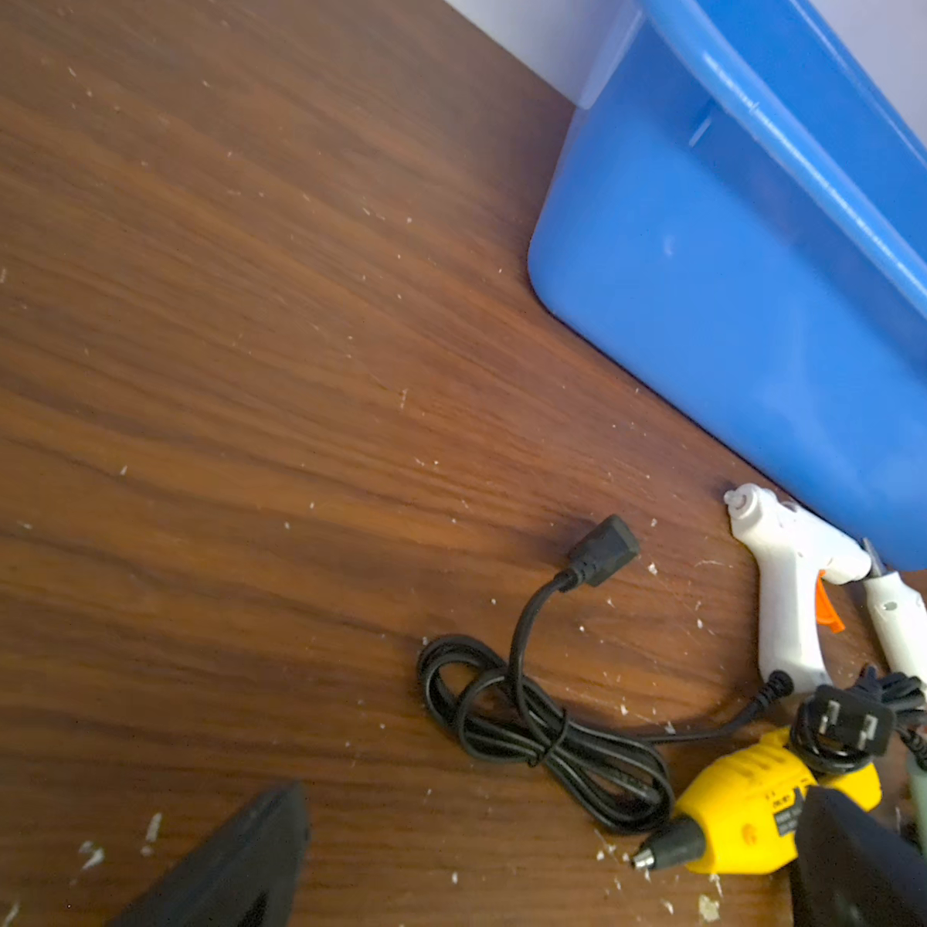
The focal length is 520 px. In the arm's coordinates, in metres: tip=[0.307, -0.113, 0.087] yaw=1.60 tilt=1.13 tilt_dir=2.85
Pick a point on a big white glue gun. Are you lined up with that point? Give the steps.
Big white glue gun: pixel (800, 548)
Going straight down, the gripper lands at: (401, 814)
Error right in the picture ≈ 0.189 m
Error up in the picture ≈ 0.117 m
Picture right, in the arm's axes = (cos(yaw), sin(yaw)) = (cos(1.60), sin(1.60)) = (-0.029, 1.000)
Picture up, in the arm's axes = (-sin(yaw), cos(yaw)) = (-1.000, -0.029)
Move = error right * picture right + error up * picture up = 0.189 * (-0.029, 1.000) + 0.117 * (-1.000, -0.029) = (-0.122, 0.186) m
New position = tip + move = (0.307, -0.113) + (-0.122, 0.186) = (0.185, 0.073) m
Distance to move = sqrt((-0.122)^2 + 0.186^2) = 0.222 m
Lined up (within 0.02 m)? 0.222 >= 0.02, so no
